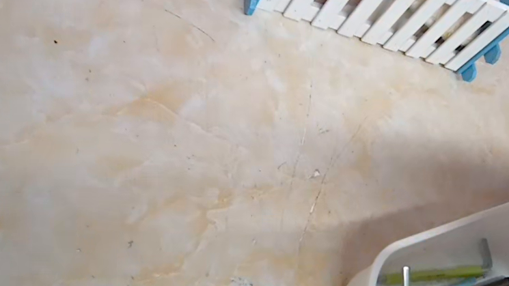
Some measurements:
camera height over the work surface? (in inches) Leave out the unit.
13.0
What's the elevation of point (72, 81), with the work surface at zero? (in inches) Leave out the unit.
0.0
